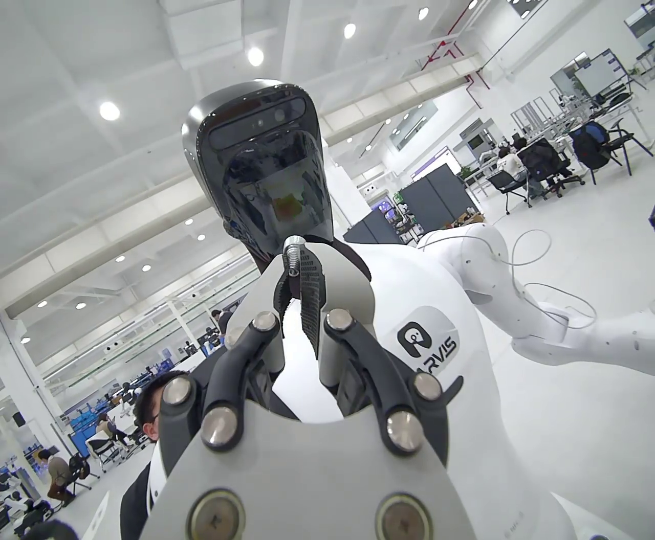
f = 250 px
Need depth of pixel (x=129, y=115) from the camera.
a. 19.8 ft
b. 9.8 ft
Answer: b
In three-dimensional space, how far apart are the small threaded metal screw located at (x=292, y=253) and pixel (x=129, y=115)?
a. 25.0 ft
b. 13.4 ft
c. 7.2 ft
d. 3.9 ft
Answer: b
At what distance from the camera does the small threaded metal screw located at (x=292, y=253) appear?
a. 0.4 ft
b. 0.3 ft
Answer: a
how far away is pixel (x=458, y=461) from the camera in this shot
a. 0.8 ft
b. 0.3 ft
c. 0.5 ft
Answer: a
